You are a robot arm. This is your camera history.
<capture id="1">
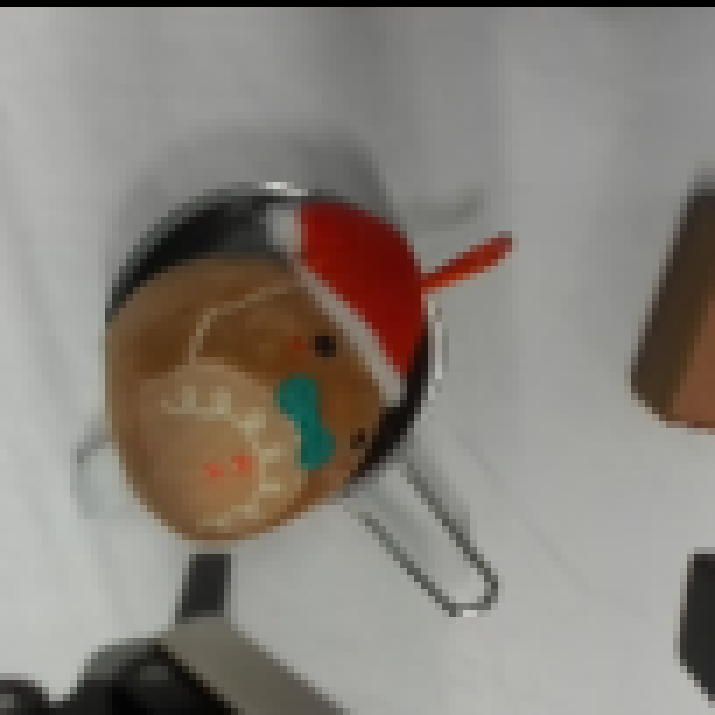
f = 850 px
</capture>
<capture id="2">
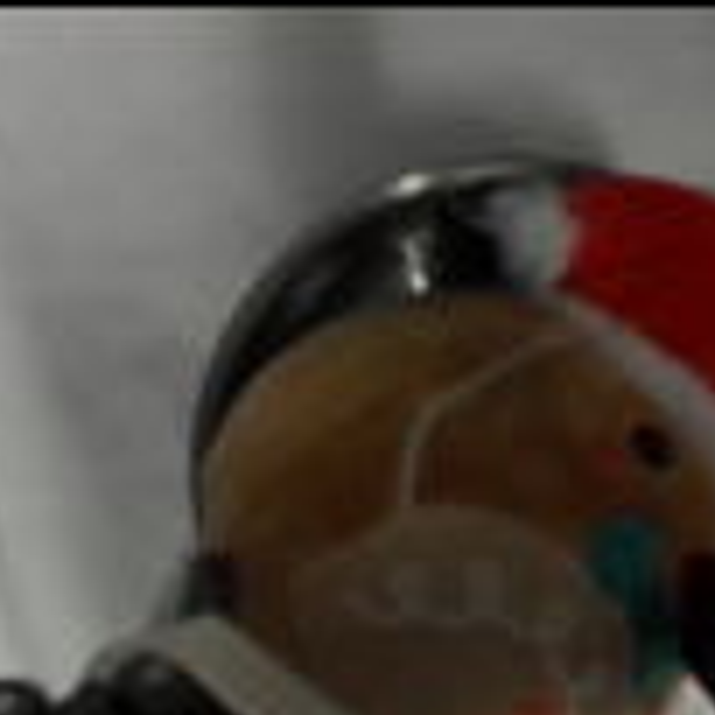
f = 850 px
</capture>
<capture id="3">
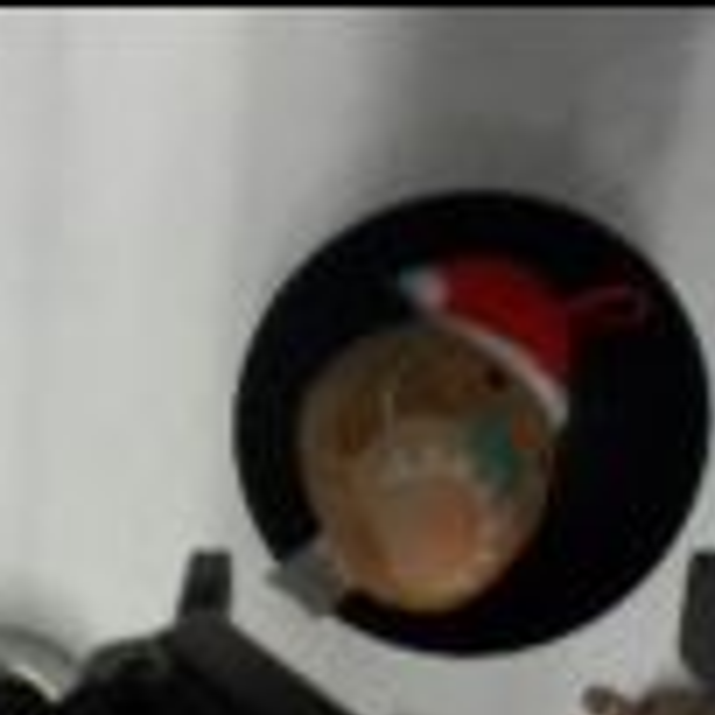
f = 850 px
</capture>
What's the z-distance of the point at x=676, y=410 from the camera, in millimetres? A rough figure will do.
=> 320
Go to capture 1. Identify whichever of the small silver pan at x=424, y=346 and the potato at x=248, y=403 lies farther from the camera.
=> small silver pan
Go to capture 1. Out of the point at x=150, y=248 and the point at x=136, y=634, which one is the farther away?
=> point at x=136, y=634
